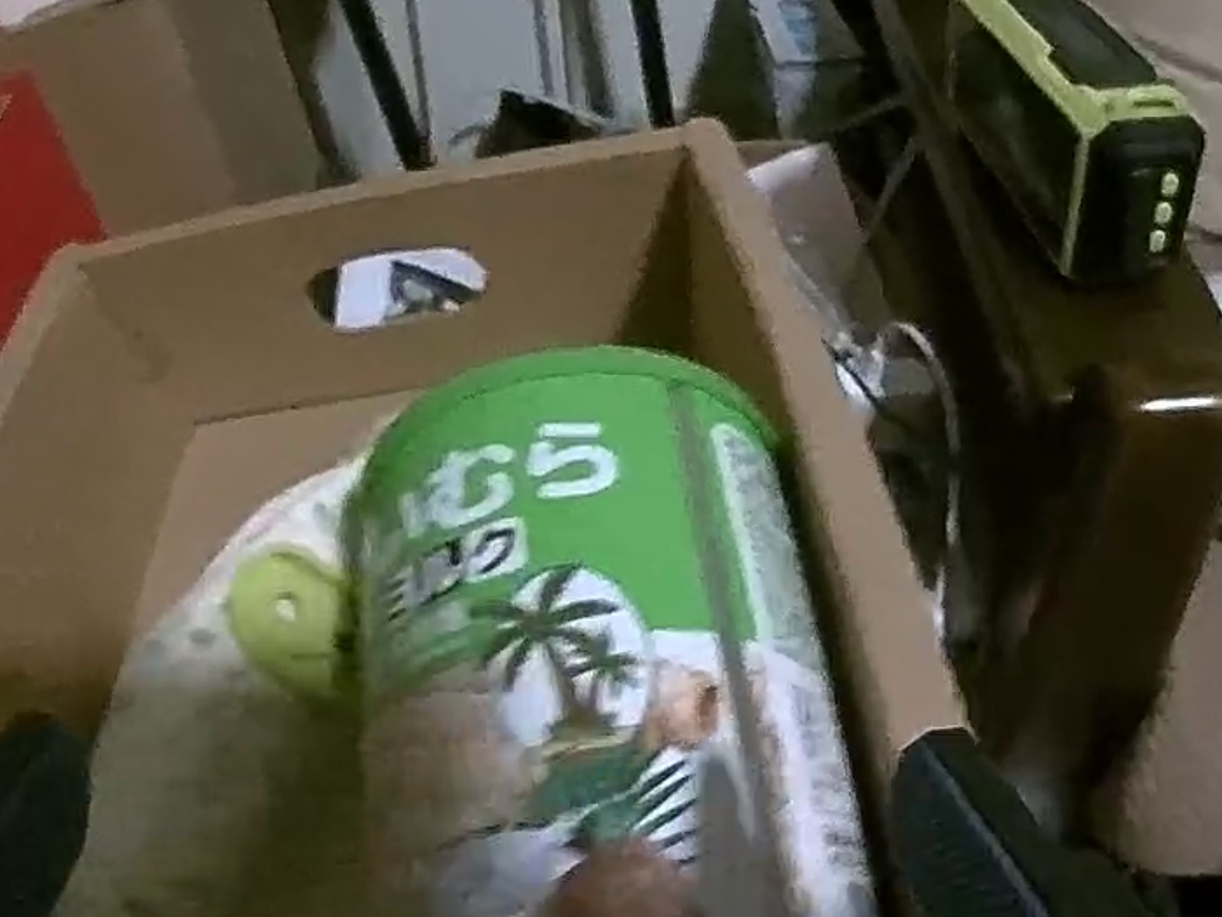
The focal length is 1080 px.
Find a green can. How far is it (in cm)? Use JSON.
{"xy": [616, 832], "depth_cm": 15.4}
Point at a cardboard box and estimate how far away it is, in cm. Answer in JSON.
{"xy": [169, 84], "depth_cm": 64.6}
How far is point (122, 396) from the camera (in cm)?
36.3
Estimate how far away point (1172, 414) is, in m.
0.33
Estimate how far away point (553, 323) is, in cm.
37.5
